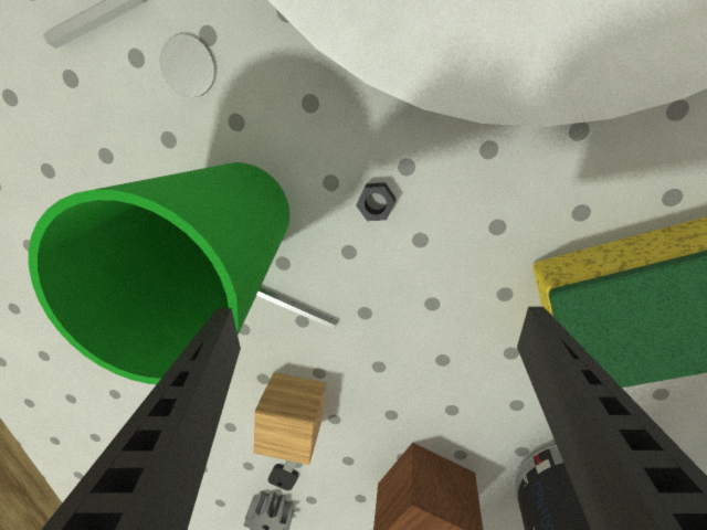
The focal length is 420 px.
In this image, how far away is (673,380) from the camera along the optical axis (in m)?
0.219

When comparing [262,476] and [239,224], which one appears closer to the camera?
[239,224]

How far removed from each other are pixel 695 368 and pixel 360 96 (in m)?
0.184

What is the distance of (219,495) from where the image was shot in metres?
0.313

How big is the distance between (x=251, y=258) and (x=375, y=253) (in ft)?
0.277

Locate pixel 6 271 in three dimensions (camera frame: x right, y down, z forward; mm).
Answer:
(-210, 4, 252)

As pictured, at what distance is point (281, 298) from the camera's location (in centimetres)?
22.9

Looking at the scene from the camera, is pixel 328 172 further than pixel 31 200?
No

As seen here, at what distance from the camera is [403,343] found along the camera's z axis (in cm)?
23.4

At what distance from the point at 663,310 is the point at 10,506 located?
67.0 cm

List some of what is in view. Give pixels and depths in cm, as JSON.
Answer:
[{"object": "sponge", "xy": [635, 301], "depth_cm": 16.9}, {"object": "coin", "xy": [188, 65], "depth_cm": 18.6}, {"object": "block", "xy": [426, 495], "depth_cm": 23.5}, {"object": "cube", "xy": [288, 419], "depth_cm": 22.5}, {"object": "cup", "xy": [151, 267], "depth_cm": 17.8}, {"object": "nut", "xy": [370, 211], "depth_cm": 19.9}]

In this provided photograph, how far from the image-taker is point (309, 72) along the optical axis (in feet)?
0.597

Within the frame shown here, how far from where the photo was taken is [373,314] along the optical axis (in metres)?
0.228

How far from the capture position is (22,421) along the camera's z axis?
310 mm

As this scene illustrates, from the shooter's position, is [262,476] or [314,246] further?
[262,476]

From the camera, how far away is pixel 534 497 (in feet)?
0.759

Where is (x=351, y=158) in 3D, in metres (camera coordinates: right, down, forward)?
(-0.001, -0.050, 0.195)

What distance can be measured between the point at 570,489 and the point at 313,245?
185 millimetres
